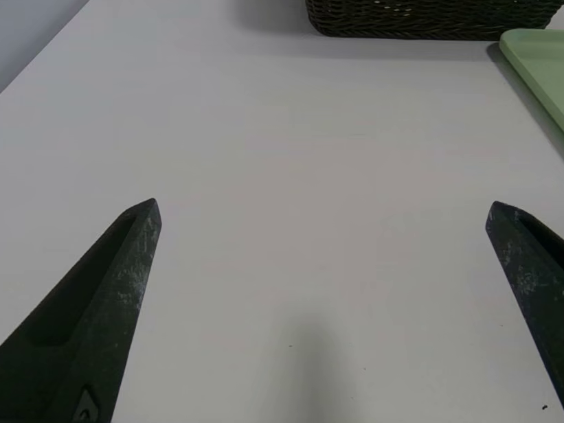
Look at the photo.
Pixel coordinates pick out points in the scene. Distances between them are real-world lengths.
The point at (x=529, y=156) and the point at (x=519, y=327) are 6 inches apart.
The point at (x=188, y=194) and the point at (x=563, y=194) are 9 inches apart.
From the lens, the point at (x=188, y=194) is about 10 inches away.
The distance from the camera to the point at (x=529, y=156) exceeds that to the point at (x=519, y=327) by 4 inches.
The camera sees the point at (x=284, y=231) at a depth of 10 inches.
In this photo, of the point at (x=563, y=194) and the point at (x=560, y=44), the one closer to the camera is the point at (x=563, y=194).
The distance between the lens and the point at (x=251, y=104) is 13 inches.
